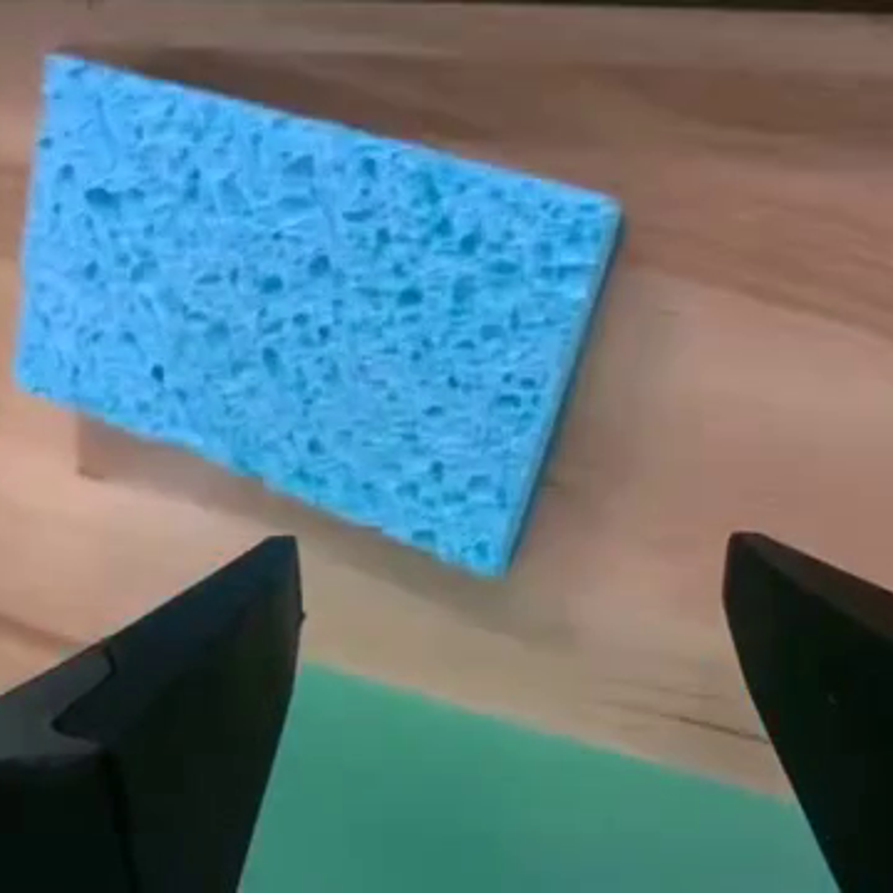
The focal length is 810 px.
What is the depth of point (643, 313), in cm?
13.1
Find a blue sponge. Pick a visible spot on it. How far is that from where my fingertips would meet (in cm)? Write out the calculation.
Where the fingertips would meet: at (536, 584), depth ≈ 10.9 cm
Blue sponge: at (316, 286), depth ≈ 13.2 cm
Forward = object depth - fingertip depth = 13.2 - 10.9 = 2.3 cm
Right of the fingertips ≈ -3.4 cm
Down from the fingertips ≈ -4.5 cm
Total distance = sqrt(forward^2 + right^2 + down^2) = sqrt(2.3^2 + (-3.4)^2 + (-4.5)^2) = 6.1 cm
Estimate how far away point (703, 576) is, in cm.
13.5
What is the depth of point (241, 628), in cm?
8.1
